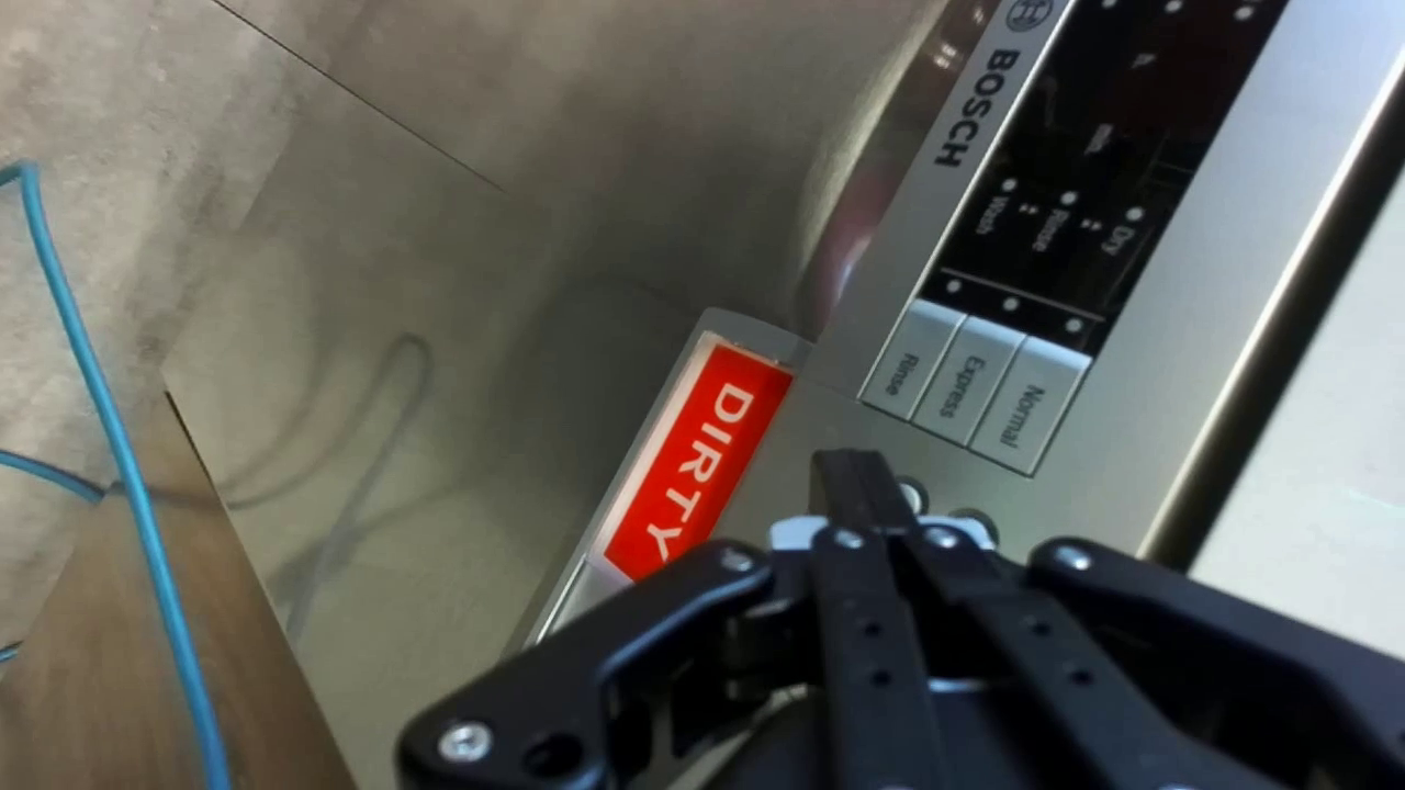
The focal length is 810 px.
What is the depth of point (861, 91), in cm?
26.0
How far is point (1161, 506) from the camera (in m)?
0.163
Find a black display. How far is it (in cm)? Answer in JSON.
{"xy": [1138, 80], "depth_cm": 19.3}
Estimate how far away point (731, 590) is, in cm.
11.3
